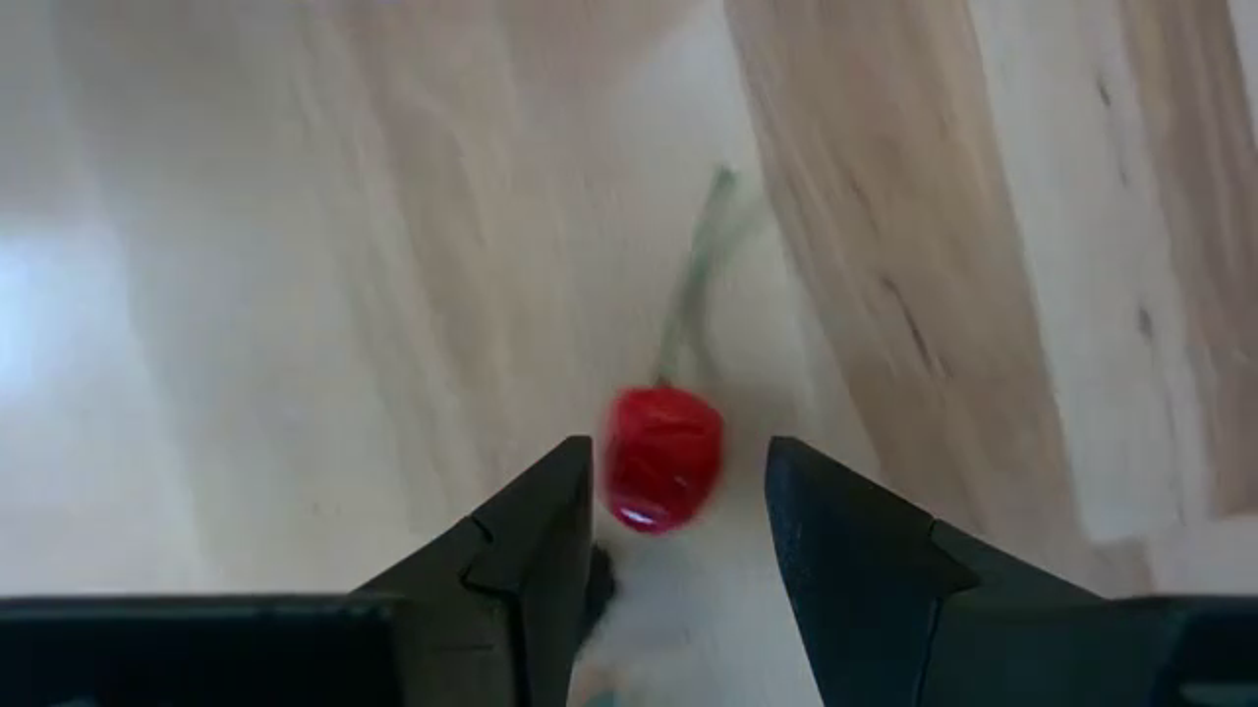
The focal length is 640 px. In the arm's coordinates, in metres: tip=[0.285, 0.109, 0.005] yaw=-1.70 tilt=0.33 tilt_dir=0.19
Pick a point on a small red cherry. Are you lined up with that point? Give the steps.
Small red cherry: pixel (661, 456)
Going straight down, the gripper lands at: (693, 460)
Error right in the picture ≈ -0.006 m
Error up in the picture ≈ 0.000 m
Picture right, in the arm's axes = (cos(yaw), sin(yaw)) = (cos(-1.70), sin(-1.70)) = (-0.129, -0.992)
Picture up, in the arm's axes = (-sin(yaw), cos(yaw)) = (0.992, -0.129)
Move = error right × picture right + error up × picture up = -0.006 × (-0.129, -0.992) + 0.000 × (0.992, -0.129) = (0.001, 0.006) m
New position = tip + move = (0.285, 0.109) + (0.001, 0.006) = (0.286, 0.115) m
Length of the move = √(0.001² + 0.006²) = 0.006 m
Lined up (within 0.02 m)? 0.006 < 0.02, so yes
